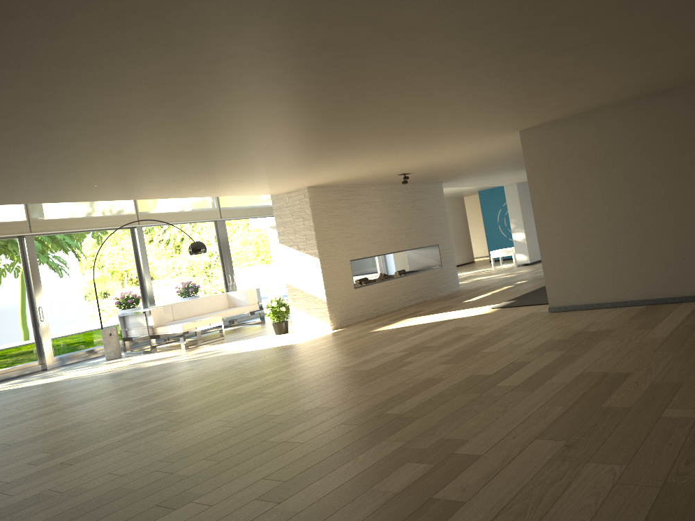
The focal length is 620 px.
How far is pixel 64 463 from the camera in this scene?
3783mm

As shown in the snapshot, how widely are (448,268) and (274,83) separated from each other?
26.2 feet

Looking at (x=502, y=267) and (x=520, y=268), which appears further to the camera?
(x=502, y=267)

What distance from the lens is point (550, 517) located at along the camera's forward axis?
6.71 feet

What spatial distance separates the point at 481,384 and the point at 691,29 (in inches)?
99.0

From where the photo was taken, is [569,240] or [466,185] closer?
[569,240]

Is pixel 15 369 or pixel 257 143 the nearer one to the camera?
pixel 257 143

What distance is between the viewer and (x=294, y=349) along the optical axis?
23.4ft

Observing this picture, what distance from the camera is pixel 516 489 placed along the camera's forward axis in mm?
2307

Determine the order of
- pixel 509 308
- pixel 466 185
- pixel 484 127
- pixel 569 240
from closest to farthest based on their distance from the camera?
pixel 484 127 < pixel 569 240 < pixel 509 308 < pixel 466 185

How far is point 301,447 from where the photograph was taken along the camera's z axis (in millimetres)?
3285

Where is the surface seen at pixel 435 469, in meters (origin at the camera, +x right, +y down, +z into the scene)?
(0.37, 0.89, 2.65)

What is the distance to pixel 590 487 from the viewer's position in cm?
222

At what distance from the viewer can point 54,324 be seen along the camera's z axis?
9574 millimetres

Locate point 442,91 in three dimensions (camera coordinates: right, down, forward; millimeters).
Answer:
(642, -1151, 4189)

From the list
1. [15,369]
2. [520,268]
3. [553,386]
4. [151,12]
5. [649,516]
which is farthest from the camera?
[520,268]

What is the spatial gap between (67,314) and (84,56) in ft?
26.7

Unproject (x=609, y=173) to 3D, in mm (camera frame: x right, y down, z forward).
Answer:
(2560, -853, 6051)

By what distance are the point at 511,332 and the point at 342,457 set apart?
3.15 meters

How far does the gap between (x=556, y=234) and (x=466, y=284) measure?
5.82 metres

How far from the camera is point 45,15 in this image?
2118 mm

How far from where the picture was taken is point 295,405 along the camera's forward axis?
14.0ft

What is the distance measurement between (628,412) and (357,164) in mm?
4560
